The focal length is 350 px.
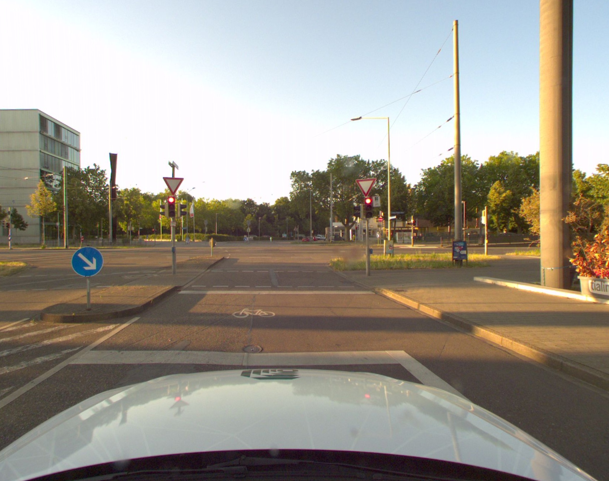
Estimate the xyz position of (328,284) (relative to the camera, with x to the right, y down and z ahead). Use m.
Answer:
(0.72, 1.47, 12.13)

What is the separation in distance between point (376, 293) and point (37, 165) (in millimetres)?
77655

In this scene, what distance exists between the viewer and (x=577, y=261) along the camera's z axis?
856 centimetres

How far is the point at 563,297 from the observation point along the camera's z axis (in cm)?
866

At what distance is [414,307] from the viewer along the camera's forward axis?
809cm

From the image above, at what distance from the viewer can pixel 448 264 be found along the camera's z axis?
704 inches

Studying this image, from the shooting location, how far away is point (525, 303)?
25.8ft

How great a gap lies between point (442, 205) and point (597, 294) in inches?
2235

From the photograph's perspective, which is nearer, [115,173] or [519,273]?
[519,273]

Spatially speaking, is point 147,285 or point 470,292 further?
point 147,285

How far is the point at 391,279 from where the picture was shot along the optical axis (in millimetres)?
13009

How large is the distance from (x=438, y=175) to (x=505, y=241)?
36.4 m

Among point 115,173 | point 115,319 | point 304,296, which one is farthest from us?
point 115,173

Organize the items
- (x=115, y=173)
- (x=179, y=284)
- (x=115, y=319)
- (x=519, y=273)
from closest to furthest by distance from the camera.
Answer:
1. (x=115, y=319)
2. (x=179, y=284)
3. (x=519, y=273)
4. (x=115, y=173)

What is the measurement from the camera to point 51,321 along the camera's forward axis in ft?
19.9

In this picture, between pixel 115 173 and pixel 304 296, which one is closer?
pixel 304 296

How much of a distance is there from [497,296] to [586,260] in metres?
1.86

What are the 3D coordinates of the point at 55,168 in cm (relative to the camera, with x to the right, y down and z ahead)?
(-5328, -1525, 6894)

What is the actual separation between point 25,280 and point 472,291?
52.4 feet

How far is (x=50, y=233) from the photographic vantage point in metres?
66.9

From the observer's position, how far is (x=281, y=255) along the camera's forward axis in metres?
26.4

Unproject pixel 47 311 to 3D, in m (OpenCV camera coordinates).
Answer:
(-5.08, 1.39, 6.36)

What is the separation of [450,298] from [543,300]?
1.82 m
